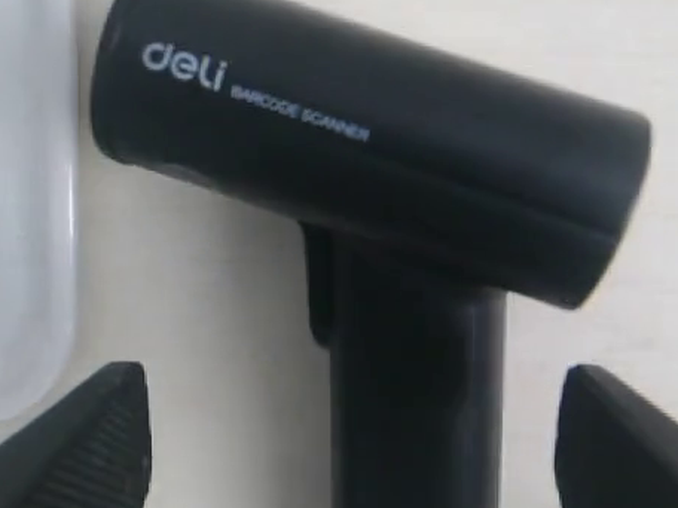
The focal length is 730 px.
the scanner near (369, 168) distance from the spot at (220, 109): 3.0cm.
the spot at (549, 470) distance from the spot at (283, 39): 12.9cm.
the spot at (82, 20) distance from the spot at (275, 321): 10.0cm.
